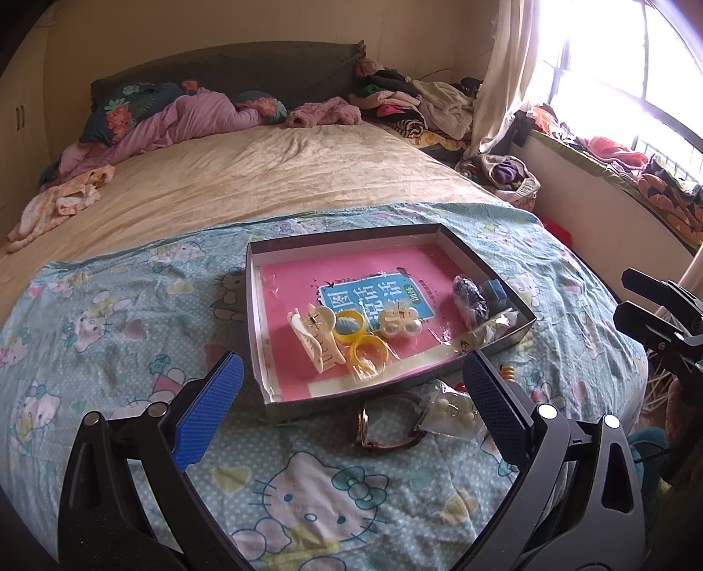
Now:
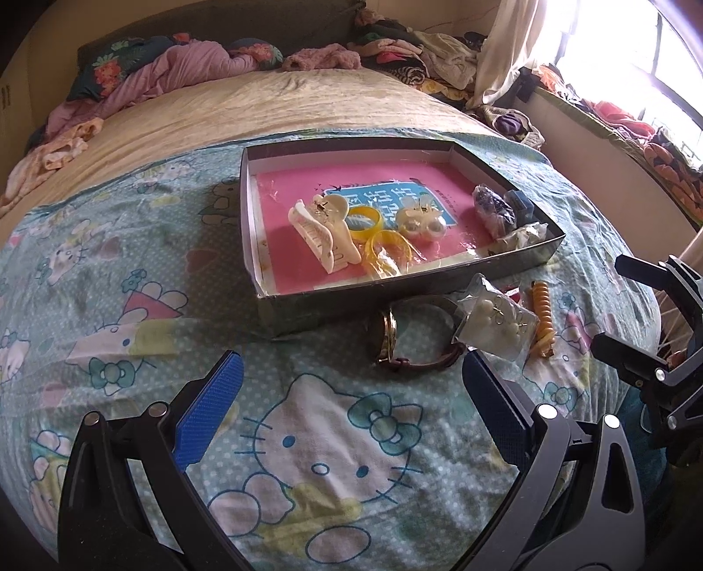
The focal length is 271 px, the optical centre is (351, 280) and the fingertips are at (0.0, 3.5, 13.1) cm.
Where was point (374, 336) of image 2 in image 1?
[353, 424]
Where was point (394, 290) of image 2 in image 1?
[368, 394]
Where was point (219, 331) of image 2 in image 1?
[235, 417]
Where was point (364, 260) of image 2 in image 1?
[348, 362]
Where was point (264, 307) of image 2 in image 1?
[269, 407]
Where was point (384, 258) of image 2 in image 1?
[364, 361]
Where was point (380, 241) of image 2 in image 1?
[362, 344]
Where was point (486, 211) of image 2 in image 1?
[462, 302]
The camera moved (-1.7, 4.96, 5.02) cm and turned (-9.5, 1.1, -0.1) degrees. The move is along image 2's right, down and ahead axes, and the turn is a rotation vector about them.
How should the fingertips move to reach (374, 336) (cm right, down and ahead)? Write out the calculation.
In image 1: (353, 424)
Lens distortion: too large to triangulate
Depth ~ 16.7 cm
Right of the camera = (x - centre x) * depth / focal length = (374 - 351) * 16.7 / 271 = 1.4 cm
Down from the camera = (y - centre y) * depth / focal length = (336 - 280) * 16.7 / 271 = 3.5 cm
From the fingertips = (right, down, depth) - fingertips = (1.4, 3.5, 16.7) - (0.0, 3.5, 13.1) = (1.4, 0.0, 3.6) cm
Is that point where the fingertips would close? no
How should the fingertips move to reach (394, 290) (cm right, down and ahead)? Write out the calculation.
In image 1: (368, 394)
Lens distortion: too large to triangulate
Depth ~ 16.5 cm
Right of the camera = (x - centre x) * depth / focal length = (394 - 351) * 16.5 / 271 = 2.6 cm
Down from the camera = (y - centre y) * depth / focal length = (290 - 280) * 16.5 / 271 = 0.6 cm
From the fingertips = (right, down, depth) - fingertips = (2.6, 0.6, 16.5) - (0.0, 3.5, 13.1) = (2.6, -2.9, 3.4) cm
Is that point where the fingertips would close? no
